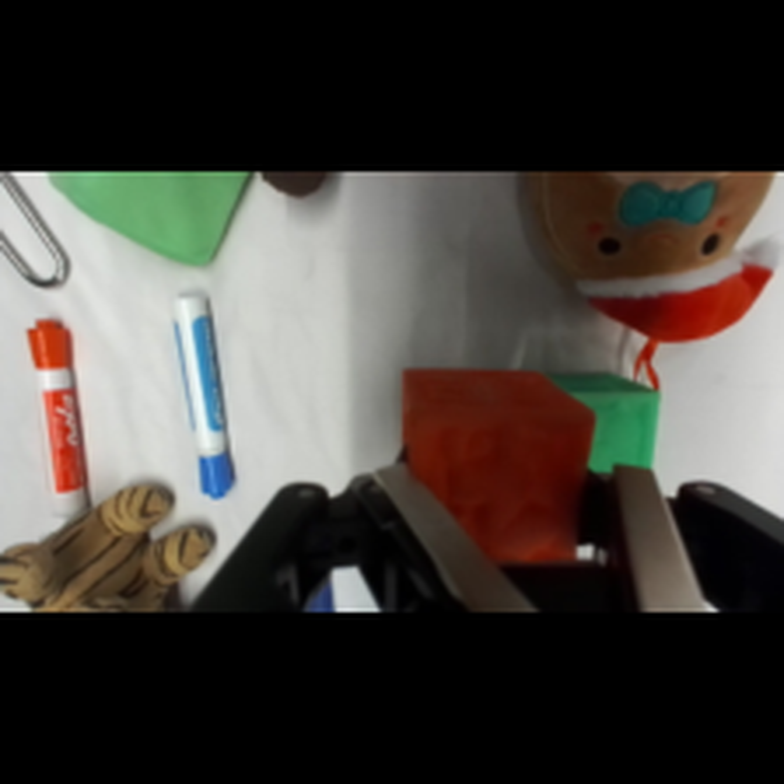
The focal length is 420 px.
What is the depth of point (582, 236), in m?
0.19
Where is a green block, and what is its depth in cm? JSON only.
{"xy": [628, 411], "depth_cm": 21.0}
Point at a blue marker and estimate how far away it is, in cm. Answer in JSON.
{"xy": [194, 327], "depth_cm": 24.4}
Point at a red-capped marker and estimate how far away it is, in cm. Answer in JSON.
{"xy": [50, 341], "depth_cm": 25.3}
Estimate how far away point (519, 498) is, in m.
0.12
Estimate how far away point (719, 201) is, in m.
0.17
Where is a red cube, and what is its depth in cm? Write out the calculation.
Location: (509, 456)
Edge pixels: (411, 467), (586, 467)
Size in the image = 586 − 411 = 175 px
Actual size ≈ 5.0 cm
Distance from the camera = focal length × actual size / size in the image = 420 × 5.0 / 175 = 12.0 cm
